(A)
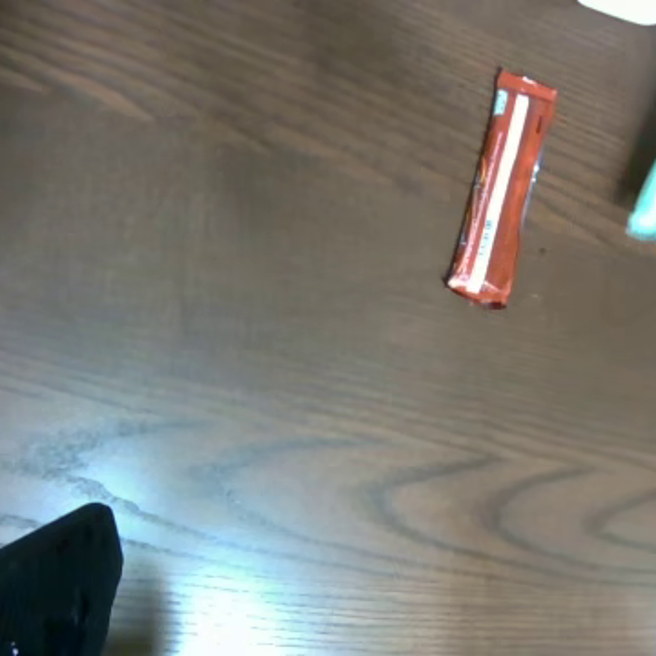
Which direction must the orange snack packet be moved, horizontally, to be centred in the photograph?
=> Left.
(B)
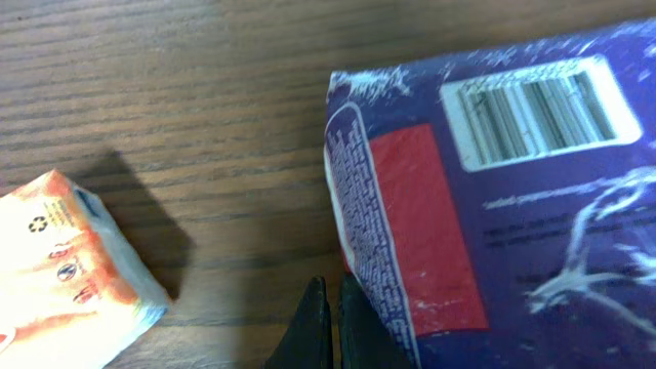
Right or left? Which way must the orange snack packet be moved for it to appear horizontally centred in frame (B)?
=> Right.
